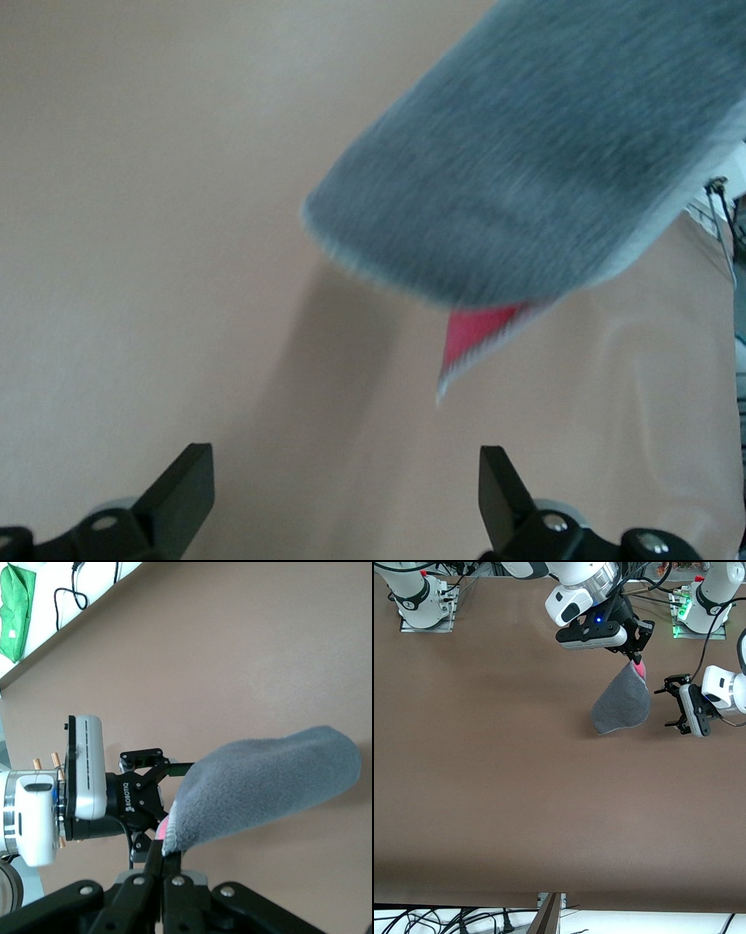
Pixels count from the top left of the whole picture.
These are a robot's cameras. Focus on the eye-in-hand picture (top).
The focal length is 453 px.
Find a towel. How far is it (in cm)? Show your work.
Pixel: (524, 174)
Opposite edges: (447, 53), (642, 251)
Span in the image = sqrt((642 - 447)**2 + (251 - 53)**2) = 278 px
Real span ~ 7.2 cm
Depth = focal length * real span / span in the image = 453 * 7.2 / 278 = 11.7 cm
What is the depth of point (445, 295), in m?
0.118
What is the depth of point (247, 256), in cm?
39.1
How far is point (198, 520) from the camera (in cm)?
13.7
